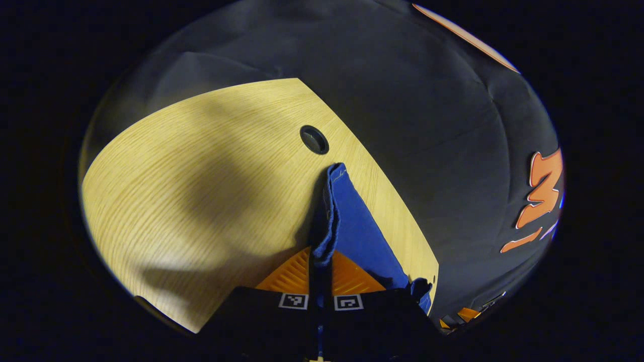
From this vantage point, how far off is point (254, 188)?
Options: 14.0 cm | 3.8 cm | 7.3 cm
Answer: 14.0 cm
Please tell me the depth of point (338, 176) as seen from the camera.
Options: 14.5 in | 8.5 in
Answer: 8.5 in
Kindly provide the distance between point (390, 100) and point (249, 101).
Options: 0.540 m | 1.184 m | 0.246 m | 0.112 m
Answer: 0.246 m
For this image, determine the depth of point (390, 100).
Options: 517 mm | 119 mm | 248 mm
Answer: 248 mm
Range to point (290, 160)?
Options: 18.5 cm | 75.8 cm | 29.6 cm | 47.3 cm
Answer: 18.5 cm
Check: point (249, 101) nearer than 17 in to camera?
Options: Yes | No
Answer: Yes
